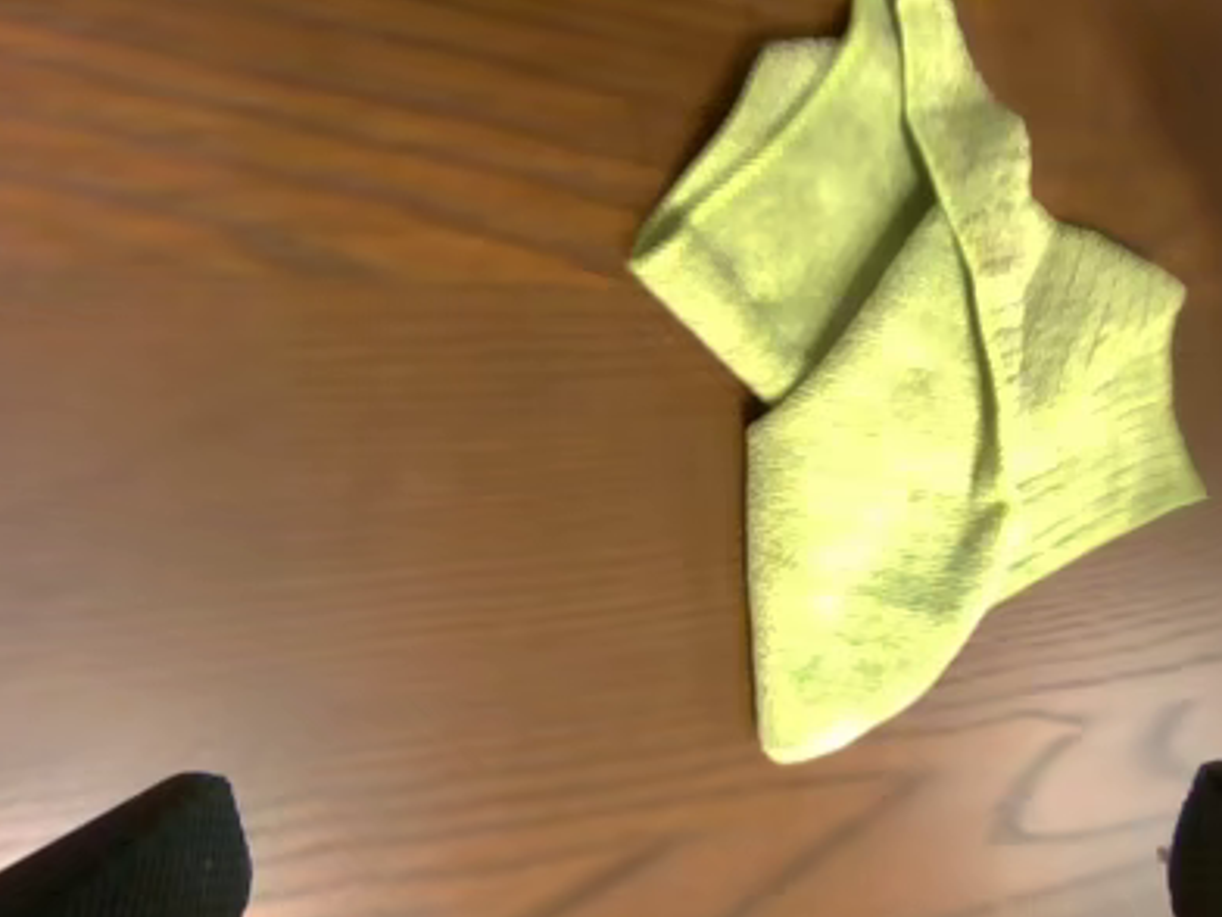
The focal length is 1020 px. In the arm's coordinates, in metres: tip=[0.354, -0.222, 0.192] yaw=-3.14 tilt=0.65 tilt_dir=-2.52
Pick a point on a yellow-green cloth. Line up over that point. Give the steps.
Yellow-green cloth: pixel (942, 329)
Spot straight below the gripper: (288, 522)
Offset right in the picture ≈ 0.212 m
Offset up in the picture ≈ 0.055 m
Picture right, in the arm's axes = (cos(yaw), sin(yaw)) = (cos(-3.14), sin(-3.14)) = (-1.000, -0.002)
Picture up, in the arm's axes = (-sin(yaw), cos(yaw)) = (0.002, -1.000)
Move = offset right × picture right + offset up × picture up = 0.212 × (-1.000, -0.002) + 0.055 × (0.002, -1.000) = (-0.212, -0.055) m
Goal = tip + move = (0.354, -0.222) + (-0.212, -0.055) = (0.142, -0.277) m
Distance to move = √((-0.212)² + (-0.055)²) = 0.219 m
Lined up already (within 0.02 m)? 0.219 ≥ 0.02, so no
